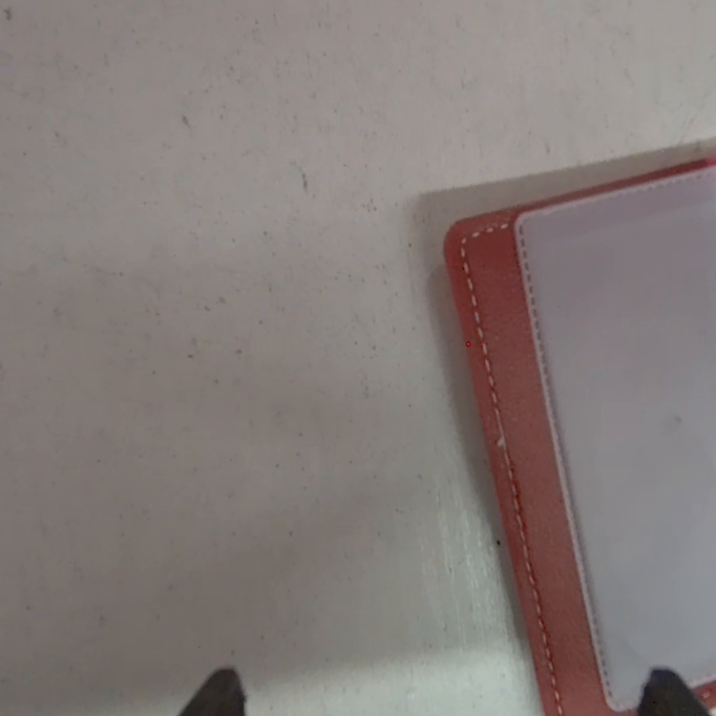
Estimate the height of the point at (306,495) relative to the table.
approximately 0.000 metres

